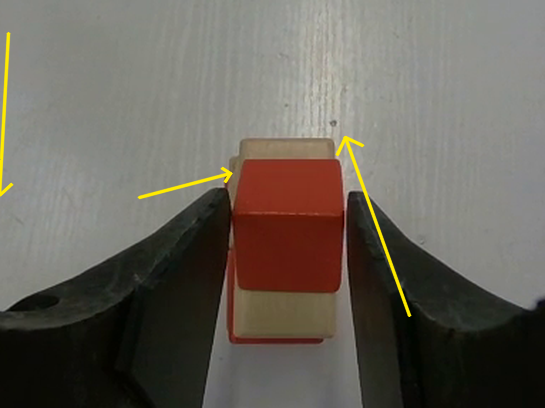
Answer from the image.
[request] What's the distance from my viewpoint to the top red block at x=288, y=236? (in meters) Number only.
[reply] 0.150
